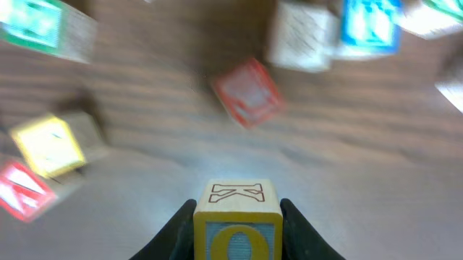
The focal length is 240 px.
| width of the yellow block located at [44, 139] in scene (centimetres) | 3.3 |
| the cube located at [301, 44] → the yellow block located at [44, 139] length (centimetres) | 16.1 |
